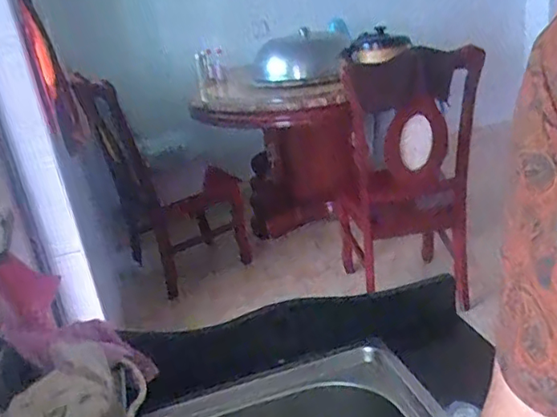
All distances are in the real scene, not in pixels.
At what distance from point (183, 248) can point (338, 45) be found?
3.634 feet

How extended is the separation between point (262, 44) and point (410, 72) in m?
1.19

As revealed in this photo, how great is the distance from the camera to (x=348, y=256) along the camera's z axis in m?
2.29

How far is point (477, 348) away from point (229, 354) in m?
0.35

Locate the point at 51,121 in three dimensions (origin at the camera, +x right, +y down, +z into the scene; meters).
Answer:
(-0.672, -0.258, 1.692)

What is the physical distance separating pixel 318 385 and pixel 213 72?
2.02 meters

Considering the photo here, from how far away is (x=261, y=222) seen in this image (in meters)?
2.85

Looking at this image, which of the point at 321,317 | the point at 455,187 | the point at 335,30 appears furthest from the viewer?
the point at 335,30

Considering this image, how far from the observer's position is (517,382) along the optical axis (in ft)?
1.11

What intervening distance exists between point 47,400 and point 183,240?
80.87 inches

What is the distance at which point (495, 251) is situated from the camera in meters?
2.15

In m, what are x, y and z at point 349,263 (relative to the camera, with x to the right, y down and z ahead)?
(0.294, 0.227, 2.358)

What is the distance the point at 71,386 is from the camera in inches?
21.19

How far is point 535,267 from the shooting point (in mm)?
300

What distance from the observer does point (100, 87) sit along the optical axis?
76.93 inches

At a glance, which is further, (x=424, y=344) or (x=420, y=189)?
(x=420, y=189)

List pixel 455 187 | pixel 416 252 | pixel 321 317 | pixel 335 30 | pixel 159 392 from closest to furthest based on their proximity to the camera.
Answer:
pixel 159 392 → pixel 321 317 → pixel 455 187 → pixel 416 252 → pixel 335 30

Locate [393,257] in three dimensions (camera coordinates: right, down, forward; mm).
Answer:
(439, 188, 2176)

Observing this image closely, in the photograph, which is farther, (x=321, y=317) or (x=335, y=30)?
(x=335, y=30)

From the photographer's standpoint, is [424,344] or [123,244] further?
[123,244]

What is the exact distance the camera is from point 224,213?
2675 millimetres

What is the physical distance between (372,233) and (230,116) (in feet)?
2.63

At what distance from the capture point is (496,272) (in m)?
2.11
